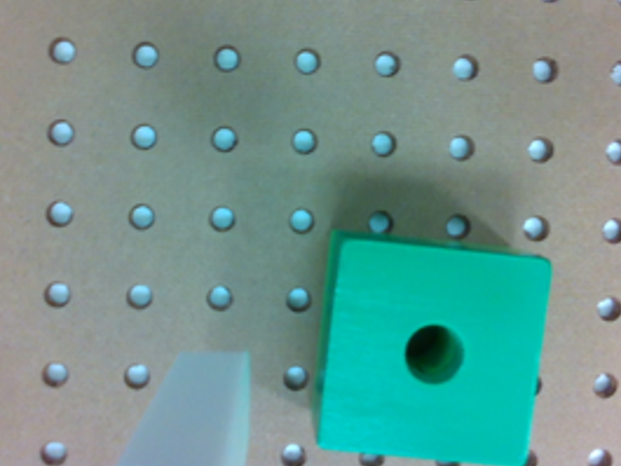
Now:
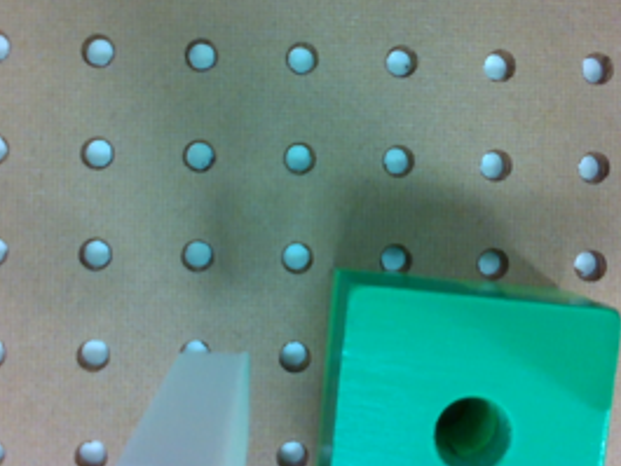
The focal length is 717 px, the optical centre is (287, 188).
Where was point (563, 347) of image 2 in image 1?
[506, 288]
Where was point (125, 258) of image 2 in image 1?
[165, 220]
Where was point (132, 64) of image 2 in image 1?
[171, 65]
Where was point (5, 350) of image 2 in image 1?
[70, 292]
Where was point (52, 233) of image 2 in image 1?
[108, 199]
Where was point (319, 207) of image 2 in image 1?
[320, 180]
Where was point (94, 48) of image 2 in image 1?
[142, 52]
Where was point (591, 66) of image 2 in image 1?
[541, 68]
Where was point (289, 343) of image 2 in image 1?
[294, 288]
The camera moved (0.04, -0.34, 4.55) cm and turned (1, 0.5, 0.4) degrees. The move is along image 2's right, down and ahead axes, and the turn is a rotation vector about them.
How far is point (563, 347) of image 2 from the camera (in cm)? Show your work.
Match in image 1: (506, 288)
Lens distortion: small
Corrected for the turn = (506, 288) rotated by (-1, -0.5, -0.4) degrees = (500, 299)
Parallax in x = 500 - 563 = -63 px
Pixels from centre = 500 - 287 = 213 px
Depth = (focal length * move right - pixels from centre * move ahead) / parallax = (717 * 0.04 - 213 * 4.55) / (-63) = (28.68 - 969.15) / (-63) = -940.47 / (-63) = 14.9 cm
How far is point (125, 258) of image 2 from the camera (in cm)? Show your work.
Match in image 1: (165, 220)
Lens distortion: small
Corrected for the turn = (165, 220) rotated by (-1, -0.5, -0.4) degrees = (159, 233)
Parallax in x = 159 - 125 = 34 px
Pixels from centre = 159 - 287 = -128 px
Depth = (focal length * move right - pixels from centre * move ahead) / parallax = (717 * 0.04 - (-128) * 4.55) / 34 = (28.68 - (-582.4)) / 34 = 611.08 / 34 = 18.0 cm
